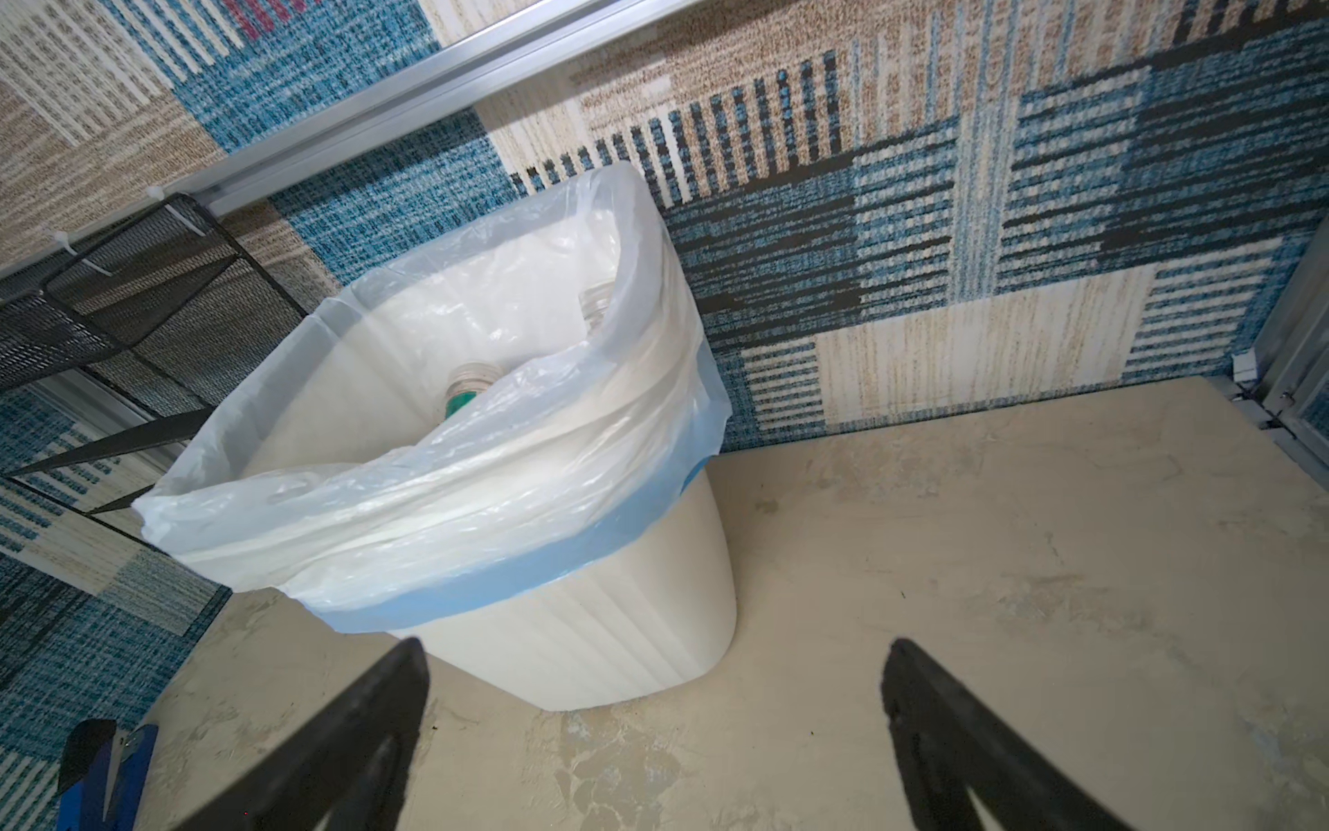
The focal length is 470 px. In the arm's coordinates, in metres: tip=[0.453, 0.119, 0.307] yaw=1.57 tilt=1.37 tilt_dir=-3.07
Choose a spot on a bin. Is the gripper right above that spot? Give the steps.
Bin: at (575, 632)
Spot straight below the gripper: below the image
Offset right in the image ~ -0.096 m
Offset up in the image ~ 0.091 m
Image right, in the arm's axes = (cos(yaw), sin(yaw)) = (cos(1.57), sin(1.57)) = (0.001, 1.000)
Image up, in the arm's axes = (-sin(yaw), cos(yaw)) = (-1.000, 0.001)
Move = offset right * image right + offset up * image up = -0.096 * (0.001, 1.000) + 0.091 * (-1.000, 0.001) = (-0.091, -0.096) m
Target = tip + move = (0.453, 0.119) + (-0.091, -0.096) = (0.362, 0.023) m
Length of the move = sqrt((-0.091)**2 + (-0.096)**2) = 0.132 m
Lined up (within 0.02 m)? 0.132 >= 0.02, so no
